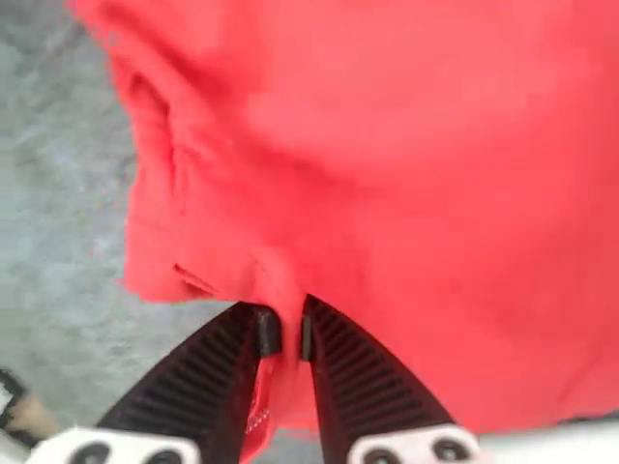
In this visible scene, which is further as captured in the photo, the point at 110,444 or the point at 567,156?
the point at 567,156

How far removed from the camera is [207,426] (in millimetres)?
81

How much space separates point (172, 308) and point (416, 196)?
4.21 inches

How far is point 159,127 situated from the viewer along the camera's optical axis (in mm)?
134

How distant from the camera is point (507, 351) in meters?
0.166

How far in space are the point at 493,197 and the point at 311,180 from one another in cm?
5.8

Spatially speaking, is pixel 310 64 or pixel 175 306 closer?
pixel 310 64

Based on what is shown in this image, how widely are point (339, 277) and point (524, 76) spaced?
83mm

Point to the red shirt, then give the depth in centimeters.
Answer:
(406, 145), 13.1 centimeters

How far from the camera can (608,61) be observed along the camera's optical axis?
0.121 metres

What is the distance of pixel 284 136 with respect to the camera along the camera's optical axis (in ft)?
0.431

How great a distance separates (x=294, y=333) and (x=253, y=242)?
0.032 meters

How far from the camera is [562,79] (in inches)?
4.88

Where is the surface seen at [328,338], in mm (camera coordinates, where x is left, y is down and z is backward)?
(-6, 28, -112)

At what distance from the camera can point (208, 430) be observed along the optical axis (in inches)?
3.17

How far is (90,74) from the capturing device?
0.449 feet

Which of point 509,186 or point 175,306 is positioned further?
point 175,306

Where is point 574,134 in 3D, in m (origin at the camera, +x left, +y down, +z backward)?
(-0.079, -0.027, -0.130)
